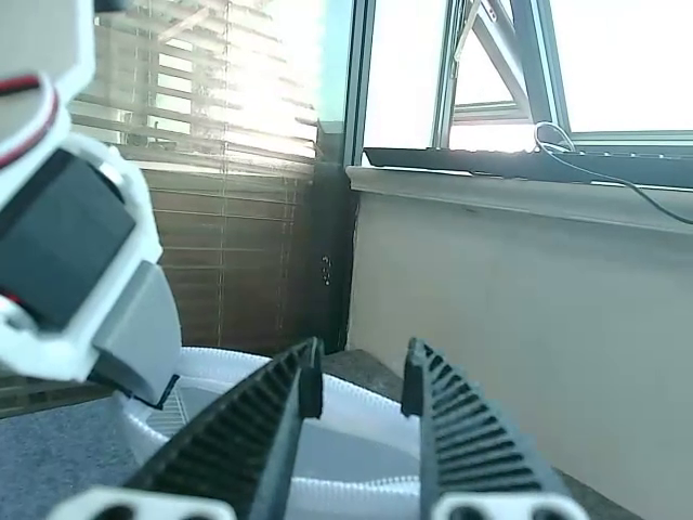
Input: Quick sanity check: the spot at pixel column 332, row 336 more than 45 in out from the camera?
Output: No
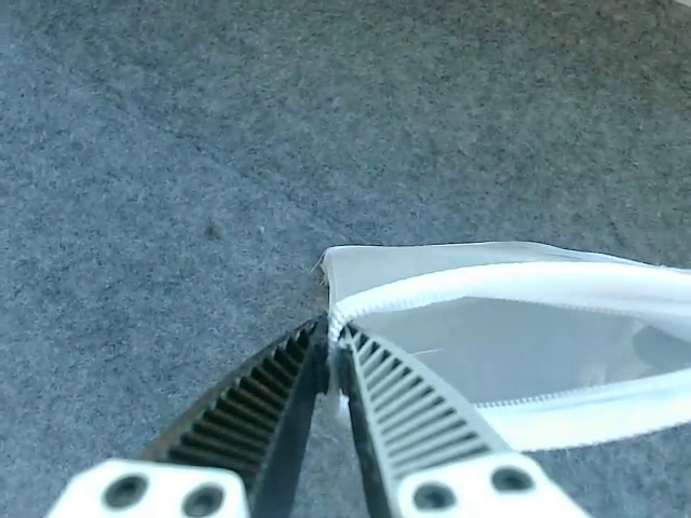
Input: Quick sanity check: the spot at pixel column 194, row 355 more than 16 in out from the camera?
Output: No
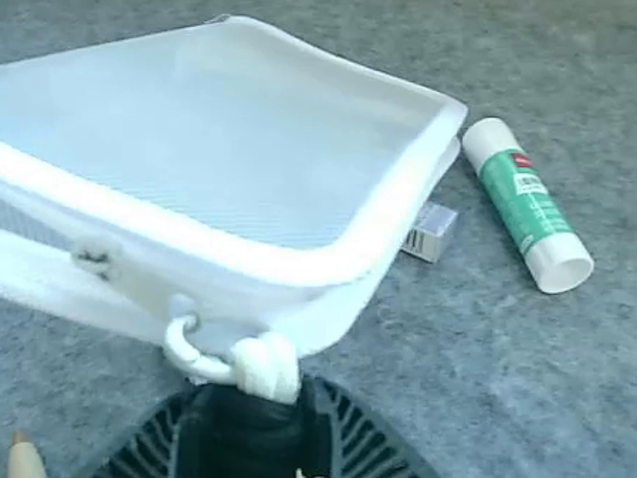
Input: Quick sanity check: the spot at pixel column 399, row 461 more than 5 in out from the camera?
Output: No
